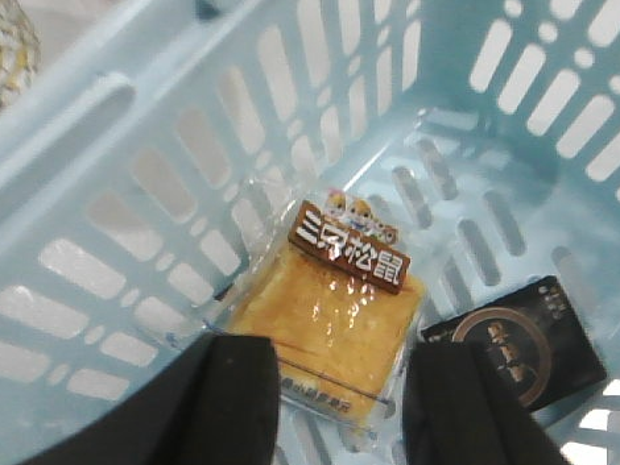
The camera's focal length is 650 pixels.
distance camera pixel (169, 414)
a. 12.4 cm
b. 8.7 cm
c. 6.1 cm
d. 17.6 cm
b.
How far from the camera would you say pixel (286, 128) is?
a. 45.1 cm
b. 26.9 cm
b.
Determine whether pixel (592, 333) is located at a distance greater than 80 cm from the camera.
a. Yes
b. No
b.
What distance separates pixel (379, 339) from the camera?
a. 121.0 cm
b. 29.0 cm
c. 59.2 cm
b.
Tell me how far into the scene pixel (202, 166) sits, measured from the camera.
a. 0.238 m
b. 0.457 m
a.
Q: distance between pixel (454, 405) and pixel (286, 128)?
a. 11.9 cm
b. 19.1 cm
b.
